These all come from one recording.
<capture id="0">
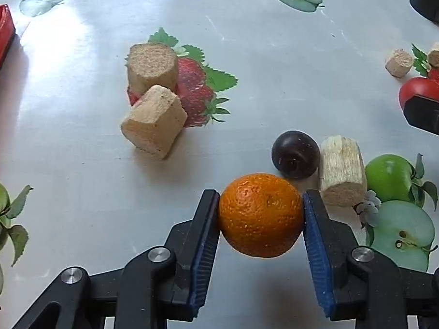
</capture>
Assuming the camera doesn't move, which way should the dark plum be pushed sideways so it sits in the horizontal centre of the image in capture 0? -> left
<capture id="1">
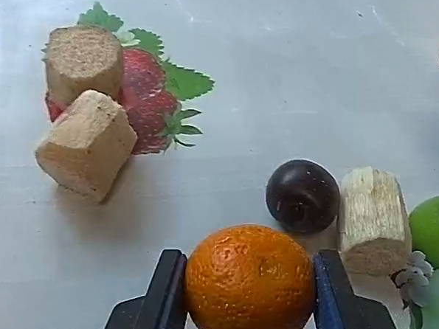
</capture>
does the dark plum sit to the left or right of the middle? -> right
